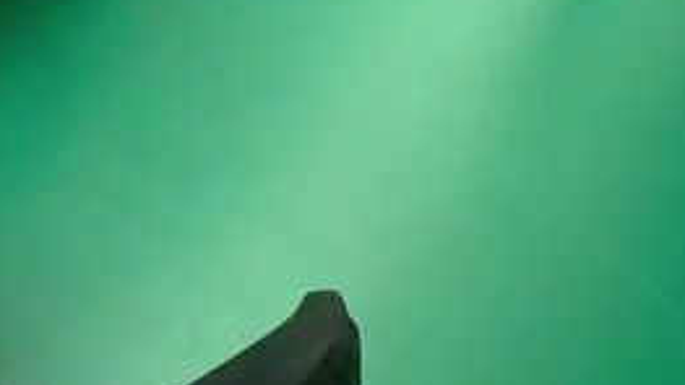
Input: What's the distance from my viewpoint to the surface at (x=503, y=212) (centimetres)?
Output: 39.3 centimetres
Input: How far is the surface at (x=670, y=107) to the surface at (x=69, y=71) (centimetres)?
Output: 30.4 centimetres
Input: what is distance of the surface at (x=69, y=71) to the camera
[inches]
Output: 16.2 inches
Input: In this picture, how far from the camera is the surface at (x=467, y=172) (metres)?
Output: 0.402 metres
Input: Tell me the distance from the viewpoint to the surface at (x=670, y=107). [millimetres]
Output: 438 millimetres
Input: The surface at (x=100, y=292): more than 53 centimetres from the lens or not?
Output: No
